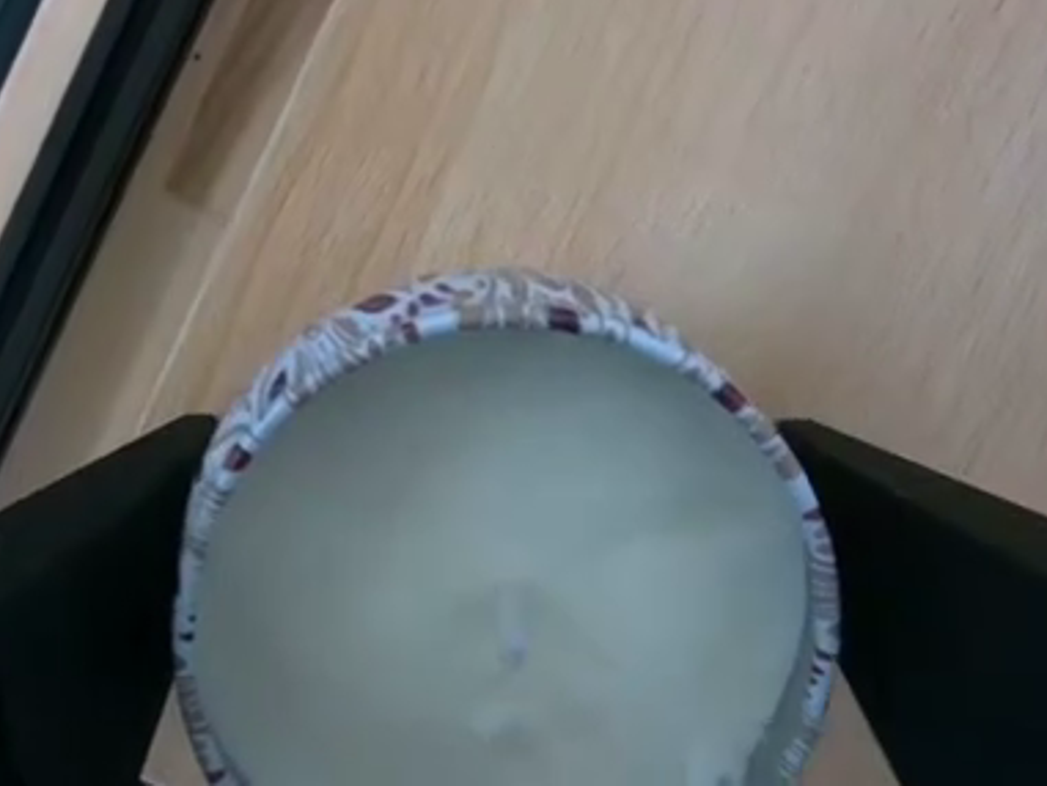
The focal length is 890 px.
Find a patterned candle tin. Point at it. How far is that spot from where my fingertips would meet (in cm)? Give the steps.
Where the fingertips would meet: at (502, 453), depth ≈ 11.0 cm
Patterned candle tin: at (501, 553), depth ≈ 7.9 cm
Ahead = object depth - fingertip depth = 7.9 - 11.0 = -3.1 cm
Right of the fingertips ≈ -0.3 cm
Down from the fingertips ≈ 0.4 cm
Distance = √(ahead² + right² + down²) = √((-3.1)² + (-0.3)² + 0.4²) = 3.1 cm
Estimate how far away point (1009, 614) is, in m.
0.070
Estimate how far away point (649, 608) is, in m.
0.079
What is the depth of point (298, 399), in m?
0.077
